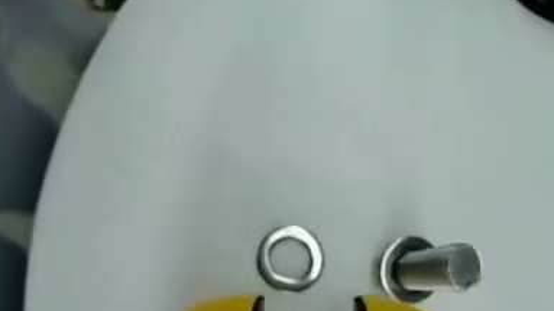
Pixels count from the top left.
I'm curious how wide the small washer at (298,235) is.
3.4 centimeters
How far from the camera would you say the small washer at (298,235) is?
16.1 centimeters
